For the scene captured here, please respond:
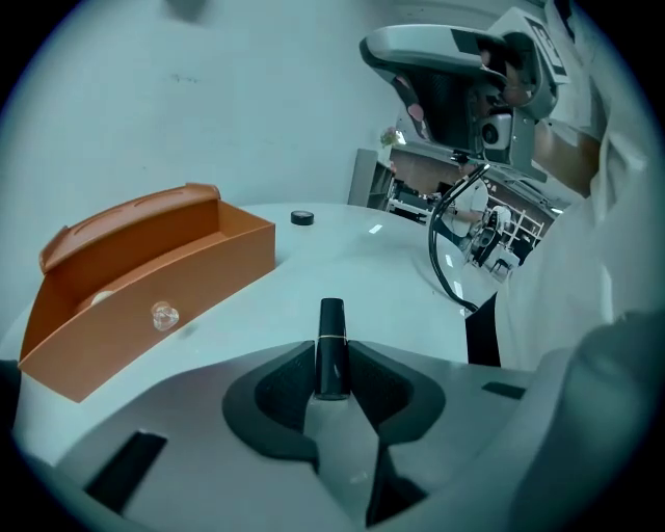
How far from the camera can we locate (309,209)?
1.379 feet

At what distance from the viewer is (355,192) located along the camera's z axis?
38.16 inches

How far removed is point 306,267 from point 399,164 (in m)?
4.871

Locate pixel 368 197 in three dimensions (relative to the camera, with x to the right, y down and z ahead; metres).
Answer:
(0.235, -0.441, 0.957)

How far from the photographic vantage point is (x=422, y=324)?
0.145m

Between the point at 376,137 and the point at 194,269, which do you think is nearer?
the point at 194,269

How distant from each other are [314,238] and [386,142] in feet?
3.720

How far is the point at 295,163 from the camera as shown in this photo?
1.647 ft

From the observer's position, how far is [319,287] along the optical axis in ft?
0.554

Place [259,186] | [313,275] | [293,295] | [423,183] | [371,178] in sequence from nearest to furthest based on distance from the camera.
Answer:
[293,295]
[313,275]
[259,186]
[371,178]
[423,183]

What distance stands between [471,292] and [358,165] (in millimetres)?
2333

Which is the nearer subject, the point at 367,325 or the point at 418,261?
the point at 367,325

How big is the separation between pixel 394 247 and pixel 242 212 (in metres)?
0.264

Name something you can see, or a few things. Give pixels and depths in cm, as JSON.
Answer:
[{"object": "black lipstick", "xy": [330, 334], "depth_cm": 10.6}]

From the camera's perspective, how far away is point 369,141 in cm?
90.8

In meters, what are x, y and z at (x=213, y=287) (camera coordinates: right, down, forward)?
(-0.102, 0.019, 0.116)

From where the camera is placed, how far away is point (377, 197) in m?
1.171

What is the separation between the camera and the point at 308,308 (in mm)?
142
